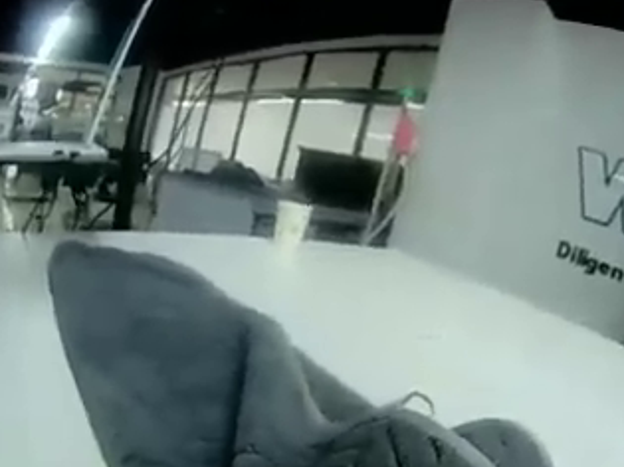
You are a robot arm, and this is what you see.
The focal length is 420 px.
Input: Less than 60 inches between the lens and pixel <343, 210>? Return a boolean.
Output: false
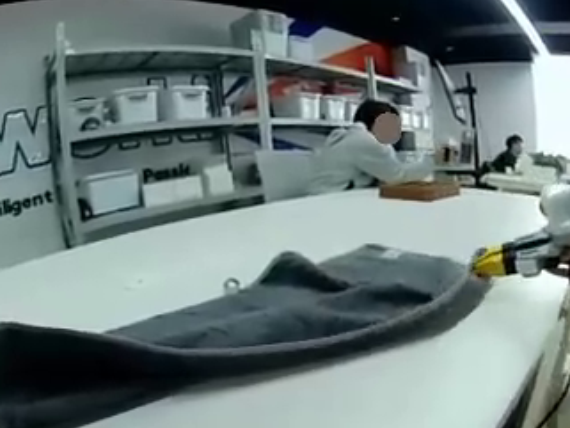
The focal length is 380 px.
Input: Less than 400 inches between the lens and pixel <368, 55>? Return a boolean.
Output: true
